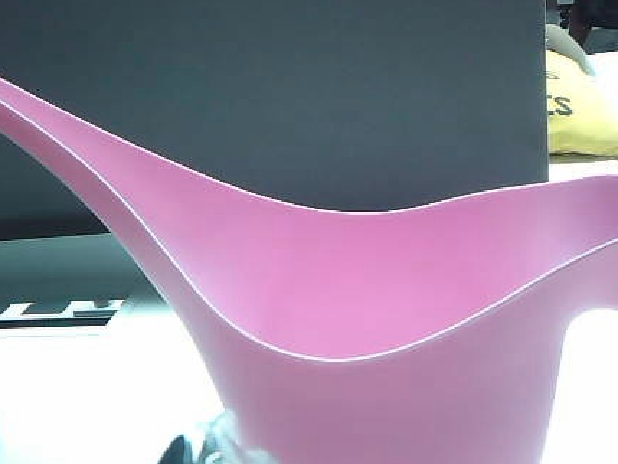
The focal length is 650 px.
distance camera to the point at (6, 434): 50.9 centimeters
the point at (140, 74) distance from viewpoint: 64.3 centimeters
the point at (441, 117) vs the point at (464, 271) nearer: The point at (464, 271)
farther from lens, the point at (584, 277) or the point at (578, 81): The point at (578, 81)
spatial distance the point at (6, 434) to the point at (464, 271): 39.0 centimeters
